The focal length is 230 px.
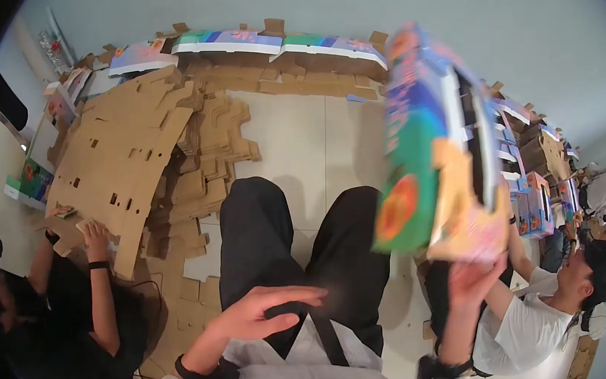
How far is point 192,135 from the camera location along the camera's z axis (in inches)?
29.33

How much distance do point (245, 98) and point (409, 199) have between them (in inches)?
36.40

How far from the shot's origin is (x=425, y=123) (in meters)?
0.24

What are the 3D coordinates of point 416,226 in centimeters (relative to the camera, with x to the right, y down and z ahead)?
(11.8, 3.8, 21.6)

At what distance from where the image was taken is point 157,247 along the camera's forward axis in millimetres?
716

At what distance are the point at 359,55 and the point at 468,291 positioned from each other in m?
0.88

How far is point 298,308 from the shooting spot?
1.301 feet

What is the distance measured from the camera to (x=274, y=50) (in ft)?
2.60

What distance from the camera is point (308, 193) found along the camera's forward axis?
0.87m

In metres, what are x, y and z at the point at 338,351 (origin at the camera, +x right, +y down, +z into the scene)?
(0.064, 0.307, 0.351)

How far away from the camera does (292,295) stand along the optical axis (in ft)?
0.85

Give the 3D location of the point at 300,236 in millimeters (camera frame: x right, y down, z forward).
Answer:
(-8, 167, 802)

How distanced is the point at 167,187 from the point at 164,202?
0.06 m

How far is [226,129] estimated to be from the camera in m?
0.85

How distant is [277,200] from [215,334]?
0.864 feet

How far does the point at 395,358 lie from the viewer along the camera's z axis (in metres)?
0.59
